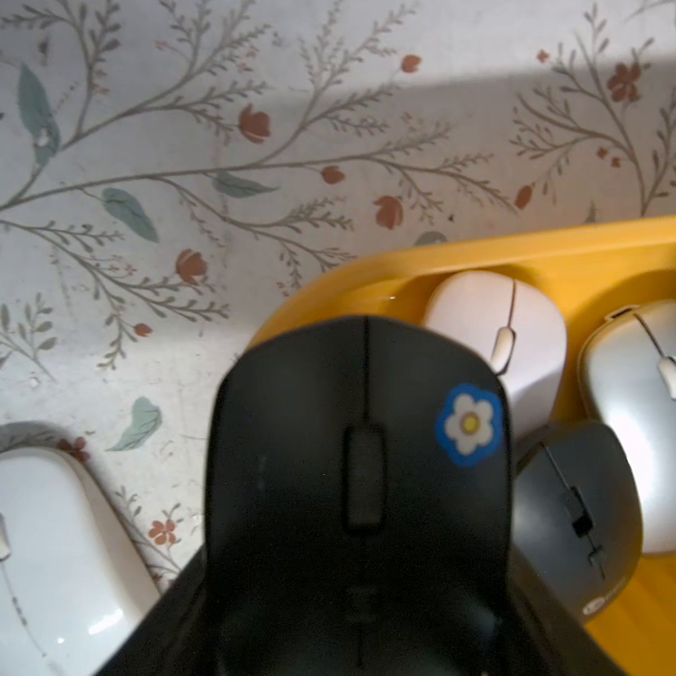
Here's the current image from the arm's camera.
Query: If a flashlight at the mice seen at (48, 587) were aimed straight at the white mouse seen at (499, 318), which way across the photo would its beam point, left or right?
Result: right
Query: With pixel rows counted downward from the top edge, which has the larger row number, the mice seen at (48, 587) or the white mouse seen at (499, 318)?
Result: the mice
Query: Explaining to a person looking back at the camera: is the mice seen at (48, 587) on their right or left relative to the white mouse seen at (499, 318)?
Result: right
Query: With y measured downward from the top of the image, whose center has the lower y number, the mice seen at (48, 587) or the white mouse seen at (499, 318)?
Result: the white mouse
